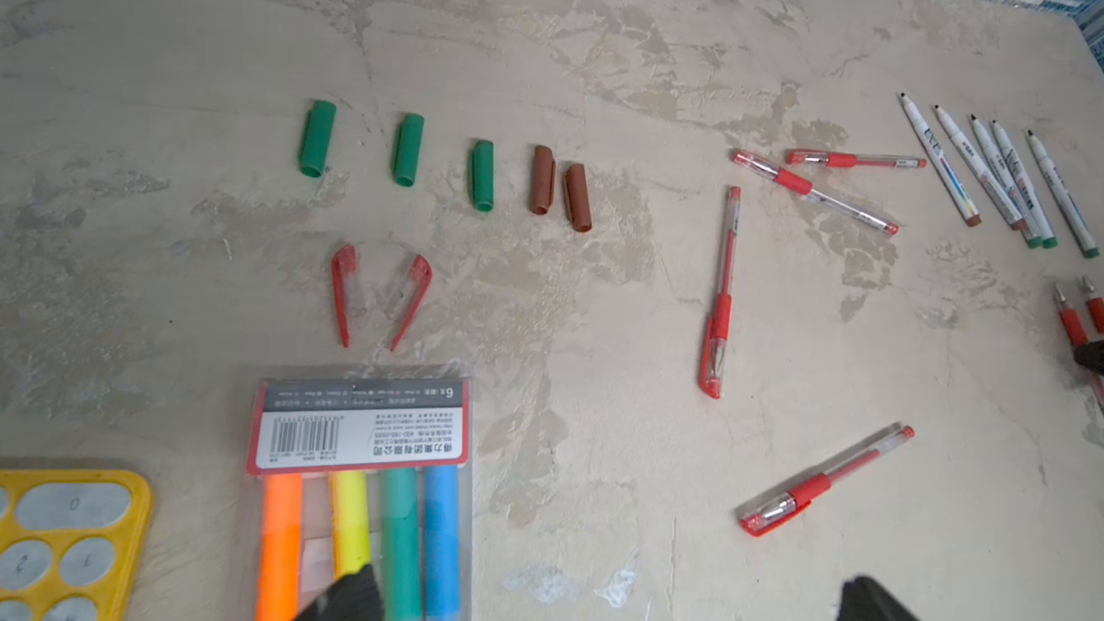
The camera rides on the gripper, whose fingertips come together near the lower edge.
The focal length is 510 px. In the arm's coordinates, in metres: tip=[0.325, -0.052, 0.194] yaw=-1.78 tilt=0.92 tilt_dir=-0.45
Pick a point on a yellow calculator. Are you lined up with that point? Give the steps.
Yellow calculator: at (21, 583)
Going straight down, the gripper lands at: (504, 577)
Gap right in the image ~ -0.177 m
Gap up in the image ~ -0.001 m
Image right, in the arm's axes = (cos(yaw), sin(yaw)) = (cos(-1.78), sin(-1.78)) = (-0.208, -0.978)
Image up, in the arm's axes = (-sin(yaw), cos(yaw)) = (0.978, -0.208)
Move = gap right * image right + gap up * image up = -0.177 * (-0.208, -0.978) + (-0.001) * (0.978, -0.208) = (0.036, 0.173) m
Goal = tip + move = (0.325, -0.052) + (0.036, 0.173) = (0.361, 0.121) m
Distance to move = sqrt(0.036**2 + 0.173**2) = 0.177 m
Lined up (within 0.02 m)? 0.177 >= 0.02, so no
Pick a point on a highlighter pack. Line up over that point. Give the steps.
Highlighter pack: at (364, 426)
Going straight down, the gripper lands at: (504, 577)
Gap right in the image ~ -0.071 m
Gap up in the image ~ 0.060 m
Image right, in the arm's axes = (cos(yaw), sin(yaw)) = (cos(-1.78), sin(-1.78)) = (-0.208, -0.978)
Image up, in the arm's axes = (-sin(yaw), cos(yaw)) = (0.978, -0.208)
Move = gap right * image right + gap up * image up = -0.071 * (-0.208, -0.978) + 0.060 * (0.978, -0.208) = (0.073, 0.057) m
Goal = tip + move = (0.325, -0.052) + (0.073, 0.057) = (0.398, 0.005) m
Distance to move = sqrt(0.073**2 + 0.057**2) = 0.093 m
Lined up to begin with (within 0.02 m)? 0.093 >= 0.02, so no
